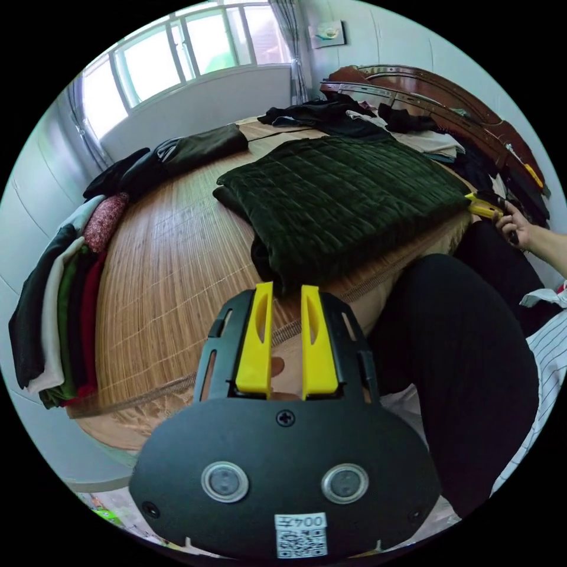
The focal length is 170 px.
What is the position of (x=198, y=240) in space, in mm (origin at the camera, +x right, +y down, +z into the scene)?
(-183, -101, 316)

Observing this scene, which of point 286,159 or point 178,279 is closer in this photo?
point 178,279

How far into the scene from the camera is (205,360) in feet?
0.228

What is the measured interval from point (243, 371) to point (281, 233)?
7.64 inches

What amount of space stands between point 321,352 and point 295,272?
0.138 m

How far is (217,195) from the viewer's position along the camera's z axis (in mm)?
350

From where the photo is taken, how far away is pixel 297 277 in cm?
20.6

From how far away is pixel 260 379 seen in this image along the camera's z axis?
0.207 ft

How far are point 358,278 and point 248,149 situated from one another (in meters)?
0.715

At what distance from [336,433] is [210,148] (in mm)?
861

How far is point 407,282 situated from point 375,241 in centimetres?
8.1

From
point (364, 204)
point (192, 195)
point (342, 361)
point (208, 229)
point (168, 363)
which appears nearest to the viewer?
point (342, 361)

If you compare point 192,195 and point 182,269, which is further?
point 192,195

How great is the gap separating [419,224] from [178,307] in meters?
0.460

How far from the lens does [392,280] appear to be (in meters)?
0.239

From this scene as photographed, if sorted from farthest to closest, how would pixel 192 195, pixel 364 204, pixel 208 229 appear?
pixel 192 195, pixel 208 229, pixel 364 204

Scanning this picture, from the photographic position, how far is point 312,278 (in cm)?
21.5

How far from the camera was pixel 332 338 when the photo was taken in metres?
0.080

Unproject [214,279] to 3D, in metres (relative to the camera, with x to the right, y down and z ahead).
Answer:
(-0.119, -0.015, 0.264)

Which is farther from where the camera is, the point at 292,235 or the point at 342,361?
the point at 292,235

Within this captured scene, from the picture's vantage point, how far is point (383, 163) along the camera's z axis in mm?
332

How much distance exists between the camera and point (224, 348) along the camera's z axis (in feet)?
0.244

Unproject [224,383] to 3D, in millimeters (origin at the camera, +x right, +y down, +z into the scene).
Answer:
(-26, 39, 60)
